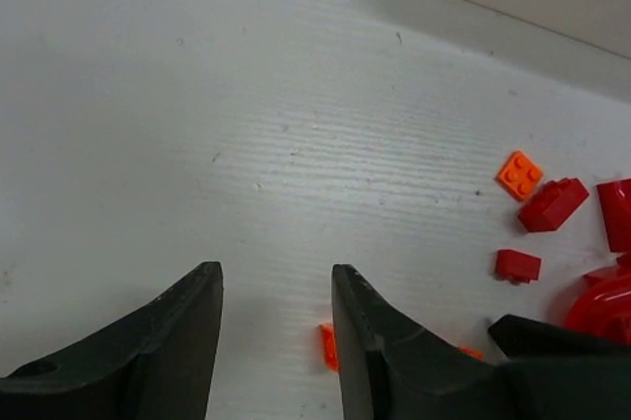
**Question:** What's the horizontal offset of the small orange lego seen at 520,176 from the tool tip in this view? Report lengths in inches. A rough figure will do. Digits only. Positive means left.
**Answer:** -4

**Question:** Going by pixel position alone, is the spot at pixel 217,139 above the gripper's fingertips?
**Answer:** yes

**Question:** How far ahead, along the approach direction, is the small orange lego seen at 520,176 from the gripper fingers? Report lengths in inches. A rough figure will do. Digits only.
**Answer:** 3

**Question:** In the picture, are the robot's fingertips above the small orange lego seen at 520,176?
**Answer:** no

